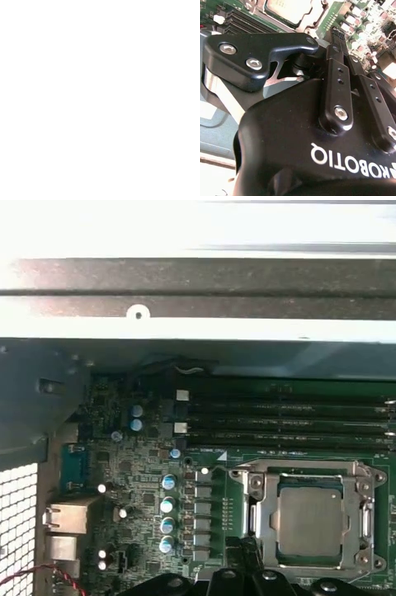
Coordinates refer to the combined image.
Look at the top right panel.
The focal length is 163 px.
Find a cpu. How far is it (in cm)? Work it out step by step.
Position in the image: (287, 7)
Endpoints: (272, 12), (308, 12)
Size in the image = 308 - 272 = 36 px
True size ≈ 4.0 cm
Distance = focal length × true size / size in the image = 163 × 4.0 / 36 = 18.1 cm
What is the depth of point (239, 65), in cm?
6.7
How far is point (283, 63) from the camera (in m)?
0.105
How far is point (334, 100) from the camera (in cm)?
6.9
